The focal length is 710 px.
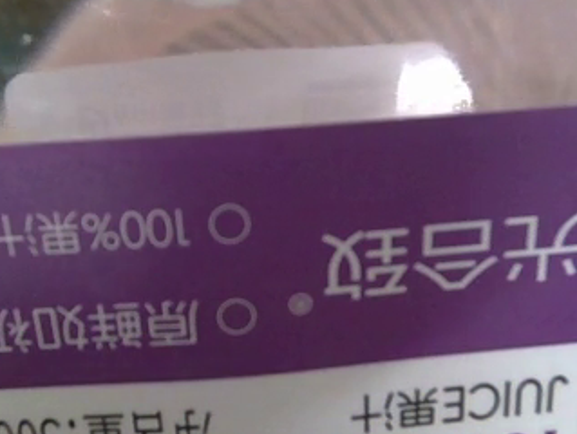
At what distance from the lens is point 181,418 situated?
0.171 feet

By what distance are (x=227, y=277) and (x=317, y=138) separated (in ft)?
0.039

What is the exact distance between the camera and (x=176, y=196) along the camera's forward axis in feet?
0.163

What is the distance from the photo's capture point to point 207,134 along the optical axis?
0.050 metres

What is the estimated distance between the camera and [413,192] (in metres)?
0.051

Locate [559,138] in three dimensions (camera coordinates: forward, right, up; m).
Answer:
(0.051, 0.019, 0.006)

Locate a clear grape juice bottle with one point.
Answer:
(227, 292)

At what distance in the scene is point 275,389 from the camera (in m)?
0.052

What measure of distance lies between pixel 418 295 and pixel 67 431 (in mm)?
28

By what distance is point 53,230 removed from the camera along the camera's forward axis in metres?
0.050

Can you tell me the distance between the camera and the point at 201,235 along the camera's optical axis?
0.050 m

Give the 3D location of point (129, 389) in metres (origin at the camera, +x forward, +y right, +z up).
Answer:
(0.051, -0.012, -0.013)

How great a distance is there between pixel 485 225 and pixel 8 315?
0.035 m

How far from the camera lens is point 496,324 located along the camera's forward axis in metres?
0.053
